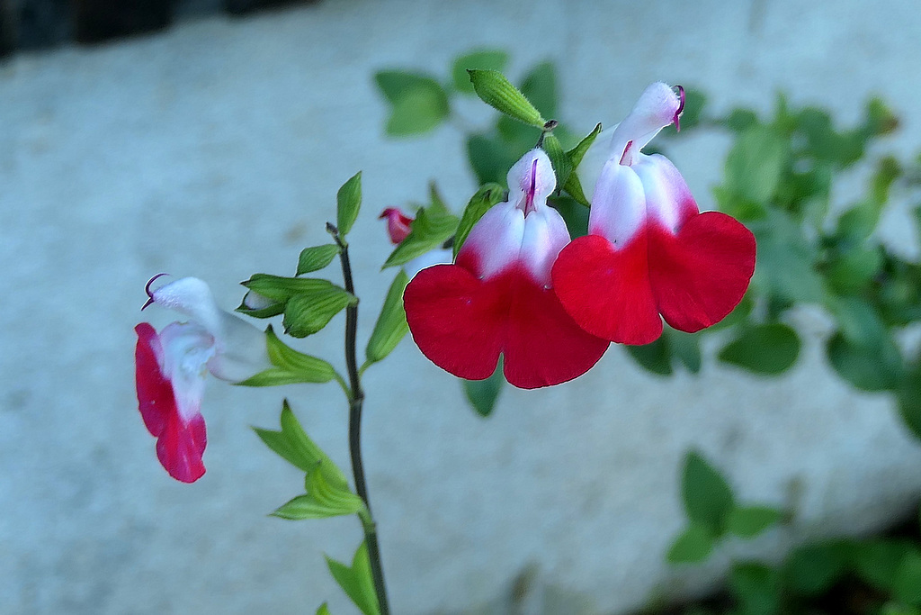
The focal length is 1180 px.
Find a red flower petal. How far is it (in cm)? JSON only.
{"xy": [497, 327], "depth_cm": 11.6}
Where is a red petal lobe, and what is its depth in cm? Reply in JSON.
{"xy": [701, 269], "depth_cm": 11.6}
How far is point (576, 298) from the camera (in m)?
0.11
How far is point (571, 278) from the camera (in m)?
0.11
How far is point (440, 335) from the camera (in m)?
0.11
